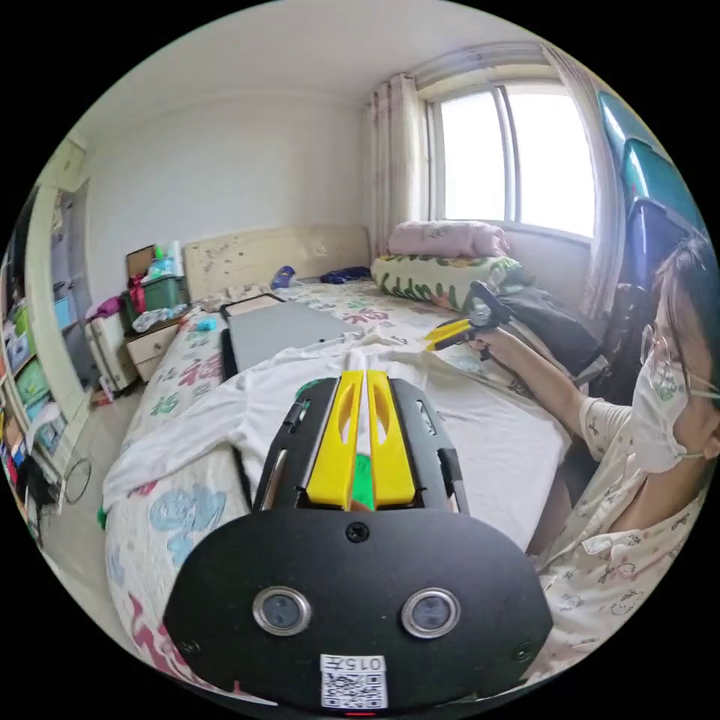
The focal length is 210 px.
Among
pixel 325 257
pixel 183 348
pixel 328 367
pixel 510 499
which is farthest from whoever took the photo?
pixel 325 257

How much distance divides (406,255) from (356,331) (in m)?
1.44

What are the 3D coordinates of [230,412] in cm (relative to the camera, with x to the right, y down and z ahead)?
(-46.7, 15.3, 65.2)

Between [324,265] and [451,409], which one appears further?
[324,265]

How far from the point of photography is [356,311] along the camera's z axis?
5.435 feet

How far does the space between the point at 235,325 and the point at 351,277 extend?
2176mm

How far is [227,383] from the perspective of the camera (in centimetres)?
80.0

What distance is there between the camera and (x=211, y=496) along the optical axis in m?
0.40

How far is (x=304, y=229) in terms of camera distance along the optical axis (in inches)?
118.91

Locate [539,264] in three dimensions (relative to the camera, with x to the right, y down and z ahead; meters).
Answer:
(1.800, -1.061, 1.534)

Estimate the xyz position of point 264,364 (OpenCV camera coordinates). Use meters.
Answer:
(-0.462, -0.018, 0.929)

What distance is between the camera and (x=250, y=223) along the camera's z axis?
2.55 meters

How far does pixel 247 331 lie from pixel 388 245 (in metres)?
1.94

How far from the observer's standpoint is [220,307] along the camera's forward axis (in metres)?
2.18

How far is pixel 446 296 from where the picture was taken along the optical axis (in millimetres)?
1630

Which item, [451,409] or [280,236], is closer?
[451,409]

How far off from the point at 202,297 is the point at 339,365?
303.9cm

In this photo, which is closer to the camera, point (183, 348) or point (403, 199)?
point (183, 348)

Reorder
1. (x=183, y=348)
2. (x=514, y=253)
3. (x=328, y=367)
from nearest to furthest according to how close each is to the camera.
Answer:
(x=328, y=367)
(x=183, y=348)
(x=514, y=253)

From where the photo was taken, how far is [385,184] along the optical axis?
8.482ft

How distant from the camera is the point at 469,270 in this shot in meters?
1.45

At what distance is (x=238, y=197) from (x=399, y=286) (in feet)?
9.48

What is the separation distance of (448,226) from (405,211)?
139.7 centimetres
